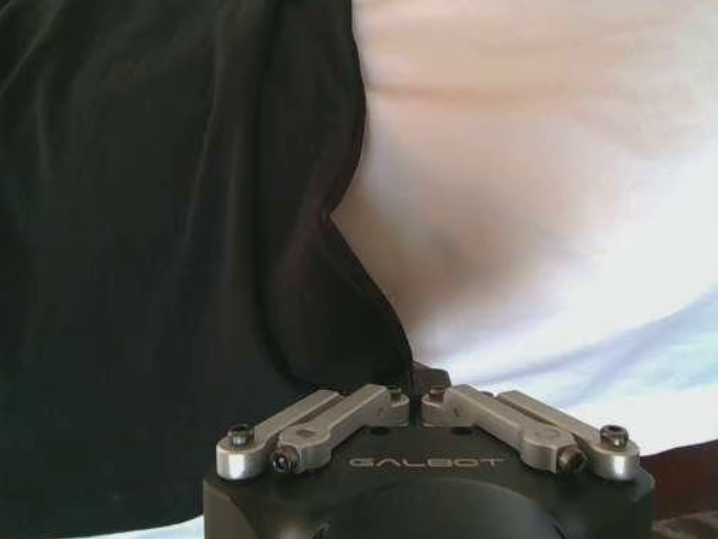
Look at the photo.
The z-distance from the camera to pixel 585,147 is 21.6 centimeters.
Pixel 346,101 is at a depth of 24.7 centimeters.
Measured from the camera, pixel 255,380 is 23.9 centimeters away.
